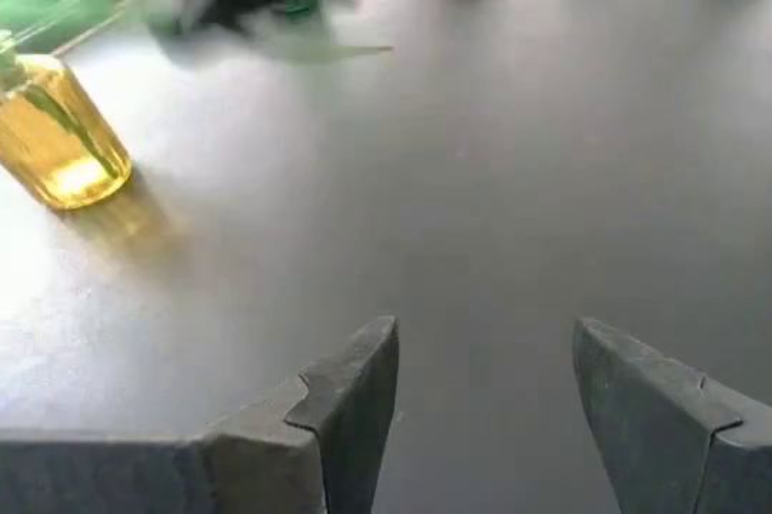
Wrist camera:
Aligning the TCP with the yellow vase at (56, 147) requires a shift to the left.
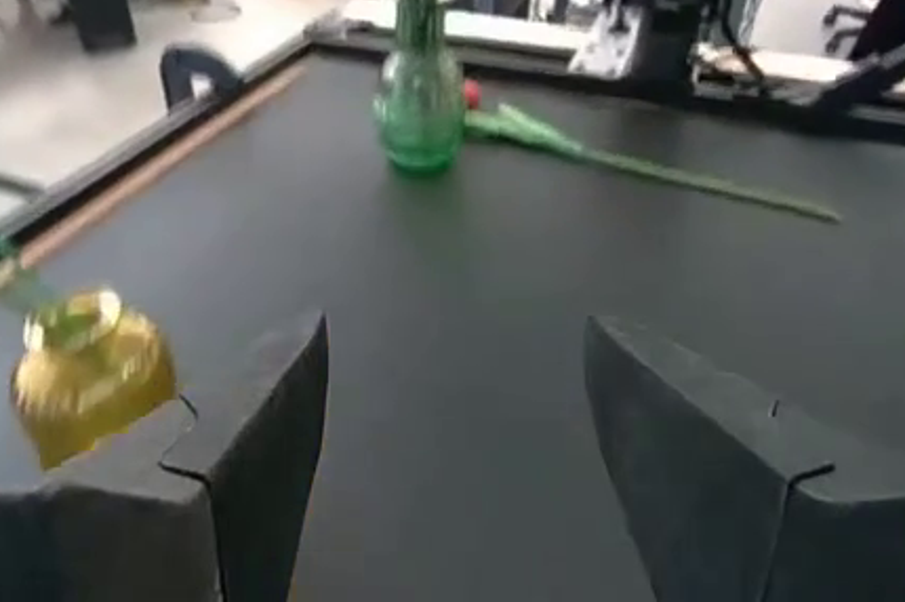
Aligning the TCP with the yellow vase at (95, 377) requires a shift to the left.
